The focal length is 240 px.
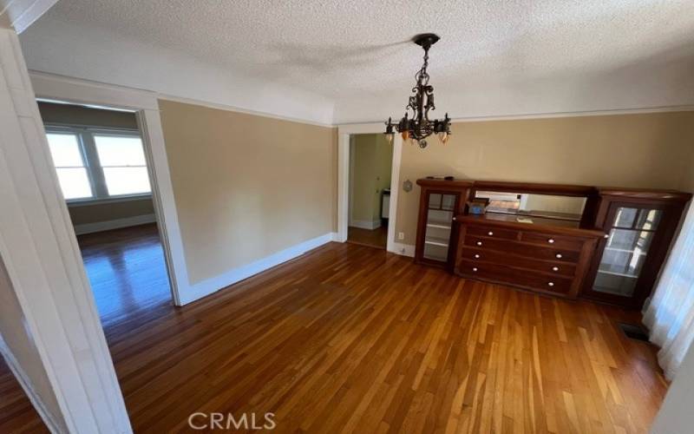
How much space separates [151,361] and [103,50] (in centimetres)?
245

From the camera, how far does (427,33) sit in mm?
1773

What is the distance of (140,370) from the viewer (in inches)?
73.9

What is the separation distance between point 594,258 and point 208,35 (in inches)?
170

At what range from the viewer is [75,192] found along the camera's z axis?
508 centimetres

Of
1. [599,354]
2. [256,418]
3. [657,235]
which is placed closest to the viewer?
[256,418]

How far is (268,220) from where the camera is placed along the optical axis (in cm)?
348

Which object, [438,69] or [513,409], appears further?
[438,69]

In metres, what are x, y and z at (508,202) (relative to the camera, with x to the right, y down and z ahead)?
(2.17, -0.19, 3.29)

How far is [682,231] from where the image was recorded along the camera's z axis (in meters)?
2.15

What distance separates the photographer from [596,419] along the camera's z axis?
1.56 meters

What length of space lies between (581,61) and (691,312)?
7.23 feet

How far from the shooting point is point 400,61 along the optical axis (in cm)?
229

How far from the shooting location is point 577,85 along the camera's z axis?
2766 millimetres

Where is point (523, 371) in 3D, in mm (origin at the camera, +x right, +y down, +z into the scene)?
(1367, 1199, 1893)

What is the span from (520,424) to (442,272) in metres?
2.07

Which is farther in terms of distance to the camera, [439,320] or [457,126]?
[457,126]

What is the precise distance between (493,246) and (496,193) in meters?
0.74

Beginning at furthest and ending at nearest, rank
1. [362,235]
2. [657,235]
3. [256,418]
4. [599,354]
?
1. [362,235]
2. [657,235]
3. [599,354]
4. [256,418]

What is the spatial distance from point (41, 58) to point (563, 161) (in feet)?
16.1

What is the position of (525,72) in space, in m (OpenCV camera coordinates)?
(1.85, -1.50, 2.54)

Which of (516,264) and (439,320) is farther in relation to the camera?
(516,264)

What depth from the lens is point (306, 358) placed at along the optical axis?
2.00 meters
